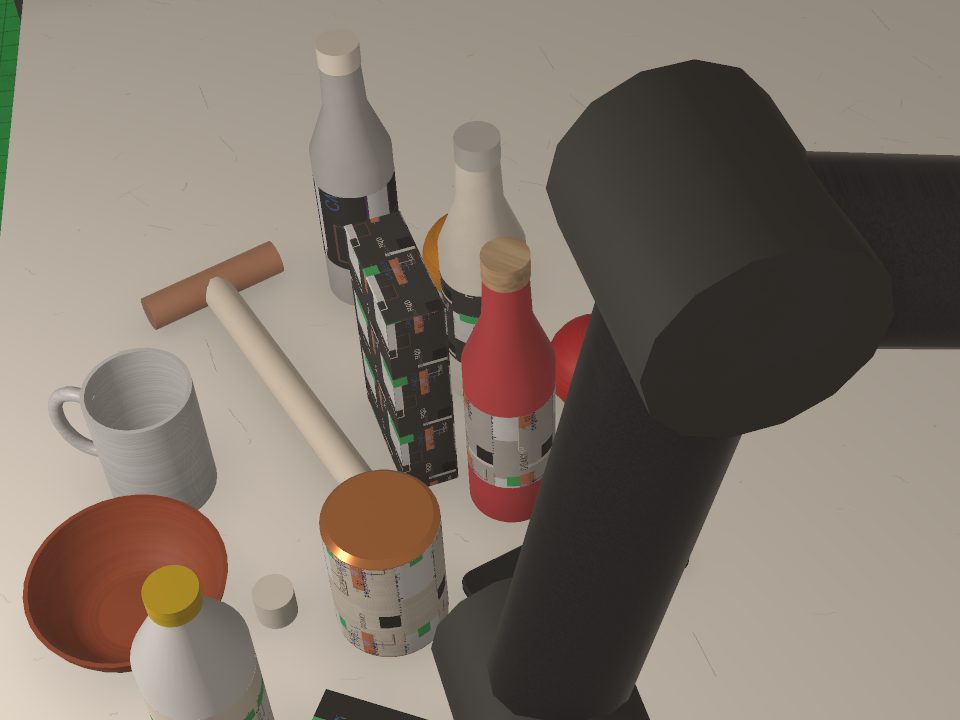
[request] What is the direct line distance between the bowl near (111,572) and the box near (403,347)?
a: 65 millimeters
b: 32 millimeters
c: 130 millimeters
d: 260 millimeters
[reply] d
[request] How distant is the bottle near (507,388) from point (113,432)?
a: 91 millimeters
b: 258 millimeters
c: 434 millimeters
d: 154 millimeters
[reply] b
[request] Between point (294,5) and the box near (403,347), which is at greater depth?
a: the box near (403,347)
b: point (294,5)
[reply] b
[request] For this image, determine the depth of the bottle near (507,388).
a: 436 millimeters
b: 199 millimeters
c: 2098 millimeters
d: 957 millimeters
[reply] d
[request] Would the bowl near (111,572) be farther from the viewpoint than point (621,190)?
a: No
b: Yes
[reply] b
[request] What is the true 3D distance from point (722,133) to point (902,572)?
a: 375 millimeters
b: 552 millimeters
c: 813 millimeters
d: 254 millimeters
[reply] b
